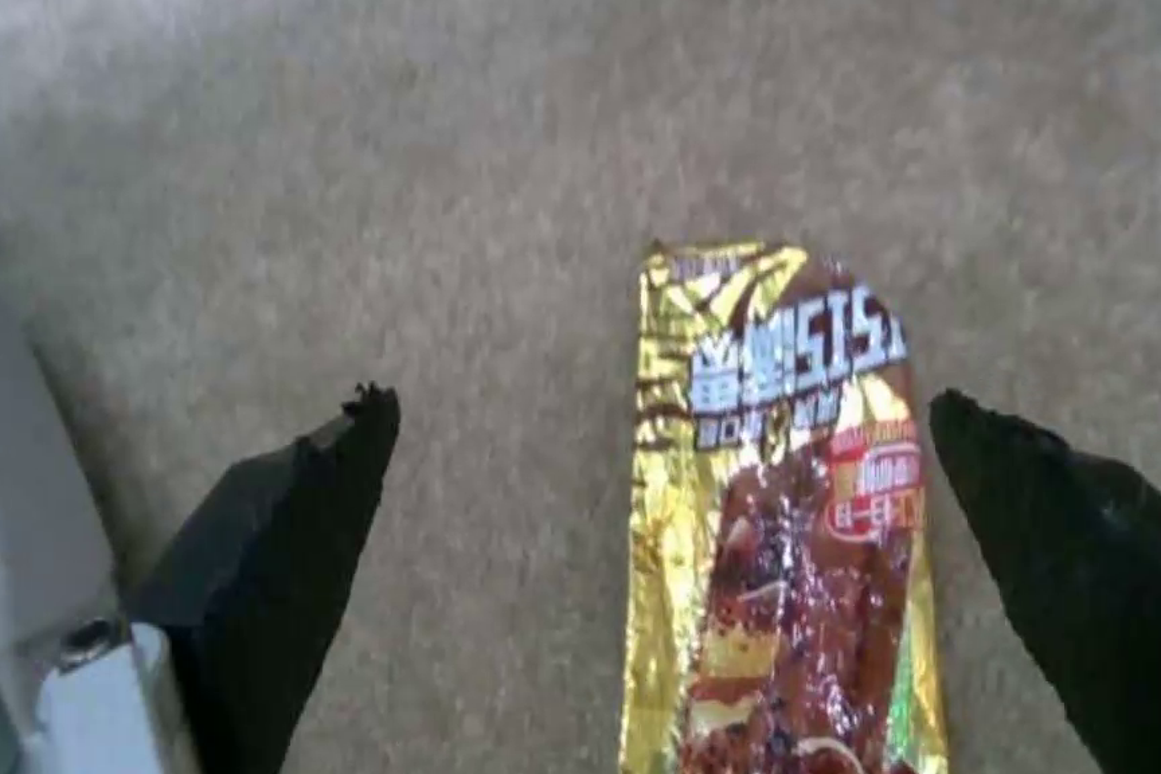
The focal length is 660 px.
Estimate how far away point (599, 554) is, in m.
0.181
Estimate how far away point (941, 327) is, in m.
0.179
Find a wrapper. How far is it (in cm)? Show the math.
Position in the image: (788, 573)
Edge pixels: (629, 539), (926, 539)
Size in pixels = 926 - 629 = 297 px
True size: about 7.1 cm
Depth = focal length * true size / size in pixels = 660 * 7.1 / 297 = 15.8 cm
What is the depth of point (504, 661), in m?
0.178
